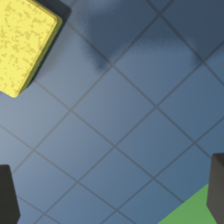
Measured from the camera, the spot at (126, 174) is 25 cm away.
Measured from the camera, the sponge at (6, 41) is 17 cm away.
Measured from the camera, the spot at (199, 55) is 21 cm away.
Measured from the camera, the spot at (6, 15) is 17 cm away.
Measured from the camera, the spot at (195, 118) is 23 cm away.
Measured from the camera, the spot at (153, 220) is 28 cm away.
